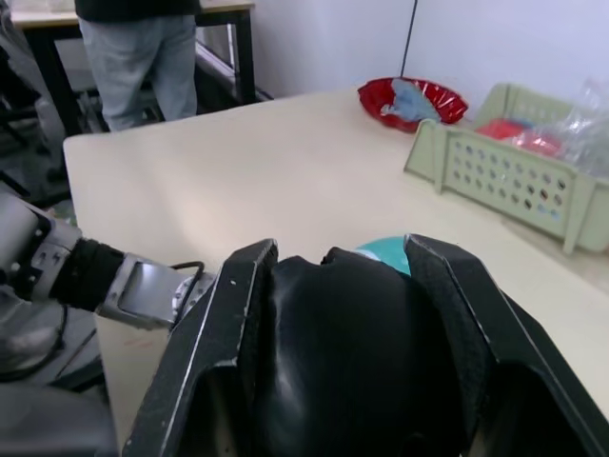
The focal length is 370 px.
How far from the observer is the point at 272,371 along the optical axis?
0.066 m

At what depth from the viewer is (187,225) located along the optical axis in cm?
54.8

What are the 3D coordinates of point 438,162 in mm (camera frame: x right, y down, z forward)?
(216, -98, 594)

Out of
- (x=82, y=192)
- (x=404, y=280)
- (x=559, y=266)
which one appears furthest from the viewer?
(x=82, y=192)

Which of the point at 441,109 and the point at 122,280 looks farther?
the point at 441,109

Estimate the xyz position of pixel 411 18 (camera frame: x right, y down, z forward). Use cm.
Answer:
(28.6, -54.3, 97.3)

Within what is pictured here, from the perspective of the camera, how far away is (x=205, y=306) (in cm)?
6.9

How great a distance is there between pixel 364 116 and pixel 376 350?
81.4 cm

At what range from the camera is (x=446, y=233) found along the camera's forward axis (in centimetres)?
53.7

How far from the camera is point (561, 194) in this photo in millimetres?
487

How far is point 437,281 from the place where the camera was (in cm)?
7.9

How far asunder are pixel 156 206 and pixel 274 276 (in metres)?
0.547

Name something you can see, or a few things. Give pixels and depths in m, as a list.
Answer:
- person (143, 49): 1.154 m

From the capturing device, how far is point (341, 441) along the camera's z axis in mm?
61

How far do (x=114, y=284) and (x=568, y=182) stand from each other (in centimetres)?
54.7

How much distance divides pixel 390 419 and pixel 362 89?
0.858 m

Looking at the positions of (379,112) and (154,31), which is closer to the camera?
(379,112)

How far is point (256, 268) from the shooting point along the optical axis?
0.260 feet
